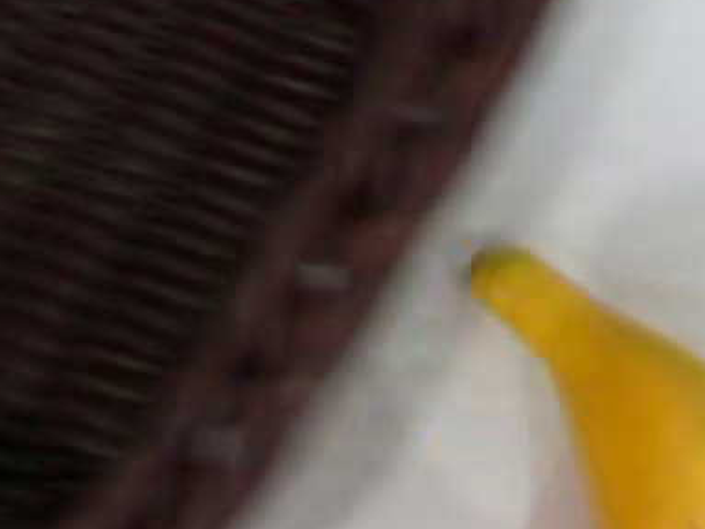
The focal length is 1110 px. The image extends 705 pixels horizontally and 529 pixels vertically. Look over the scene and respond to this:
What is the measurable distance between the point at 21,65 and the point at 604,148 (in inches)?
4.85

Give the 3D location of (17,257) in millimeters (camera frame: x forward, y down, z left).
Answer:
(225, -1, 67)

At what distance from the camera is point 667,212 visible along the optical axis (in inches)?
9.12

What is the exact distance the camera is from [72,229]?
226 mm

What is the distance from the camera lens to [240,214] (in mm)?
228

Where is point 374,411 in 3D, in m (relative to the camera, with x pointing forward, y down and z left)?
(0.221, 0.029, -0.004)

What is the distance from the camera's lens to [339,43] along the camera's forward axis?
23.8cm

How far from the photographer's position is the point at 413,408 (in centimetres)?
22.1

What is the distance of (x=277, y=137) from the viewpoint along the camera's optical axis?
23.3 cm

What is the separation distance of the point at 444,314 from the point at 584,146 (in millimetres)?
47

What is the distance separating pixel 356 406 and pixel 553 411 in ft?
0.13

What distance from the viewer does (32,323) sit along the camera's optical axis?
0.22 m

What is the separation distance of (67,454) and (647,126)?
13.6 cm

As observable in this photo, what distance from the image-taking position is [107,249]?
22.5 cm

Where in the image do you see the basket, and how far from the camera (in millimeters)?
(78,257), 225 millimeters
